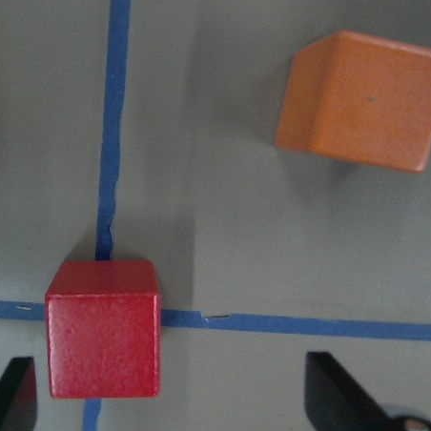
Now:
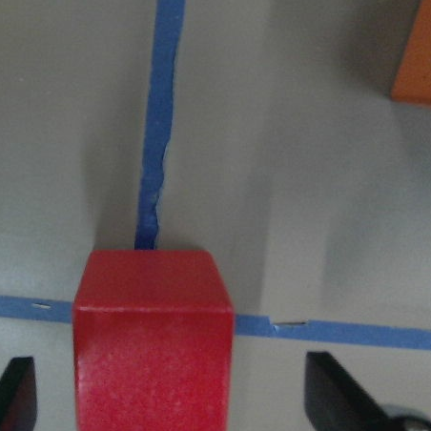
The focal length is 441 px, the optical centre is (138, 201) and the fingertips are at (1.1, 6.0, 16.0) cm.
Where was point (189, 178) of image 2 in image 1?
[134, 206]
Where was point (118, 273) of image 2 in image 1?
[80, 274]
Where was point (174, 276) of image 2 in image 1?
[122, 275]
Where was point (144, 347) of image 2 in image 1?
[97, 323]
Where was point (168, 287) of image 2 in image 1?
[116, 282]
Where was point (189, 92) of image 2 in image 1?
[131, 144]
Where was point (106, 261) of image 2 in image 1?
[72, 268]
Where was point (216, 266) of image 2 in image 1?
[156, 271]
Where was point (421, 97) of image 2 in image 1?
[296, 145]
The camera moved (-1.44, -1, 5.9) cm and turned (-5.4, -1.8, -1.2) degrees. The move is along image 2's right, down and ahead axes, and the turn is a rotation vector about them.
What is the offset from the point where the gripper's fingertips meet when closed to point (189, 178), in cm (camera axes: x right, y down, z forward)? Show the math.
Match in image 1: (134, 206)
Lens distortion: small
With the camera's turn undone = (134, 206) rotated by (5.4, 1.8, 1.2) degrees = (148, 164)
Disparity in x = 148 - 189 = -41 px
Pixels from centre = 148 - 138 = 10 px
Depth = (focal length * move right - pixels from centre * move ahead) / disparity = (441 * (-1.44) - 10 * 5.9) / (-41) = (-635.04 - 59) / (-41) = -694.04 / (-41) = 16.9 cm
Right of the camera = (x - centre x) * depth / focal length = (189 - 138) * 16.9 / 441 = 2.0 cm
Down from the camera = (y - centre y) * depth / focal length = (178 - 201) * 16.9 / 441 = -0.9 cm
From the fingertips = (right, down, depth) - fingertips = (2.0, -0.9, 16.9) - (1.1, 6.0, 16.0) = (0.9, -6.9, 0.9) cm
Between the fingers? no
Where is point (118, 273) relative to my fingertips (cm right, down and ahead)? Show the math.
Match in image 1: (80, 274)
Lens distortion: small
With the camera's turn undone = (80, 274) rotated by (5.4, 1.8, 1.2) degrees = (94, 231)
Disparity in y = 231 - 273 = -42 px
Pixels from centre = 231 - 201 = 30 px
Depth = (focal length * move down - pixels from centre * move ahead) / disparity = (441 * (-1) - 30 * 5.9) / (-42) = (-441 - 177) / (-42) = -618 / (-42) = 14.7 cm
Right of the camera = (x - centre x) * depth / focal length = (118 - 138) * 14.7 / 441 = -0.7 cm
Down from the camera = (y - centre y) * depth / focal length = (273 - 201) * 14.7 / 441 = 2.4 cm
From the fingertips = (right, down, depth) - fingertips = (-0.7, 2.4, 14.7) - (1.1, 6.0, 16.0) = (-1.8, -3.6, -1.3) cm
Between the fingers? no
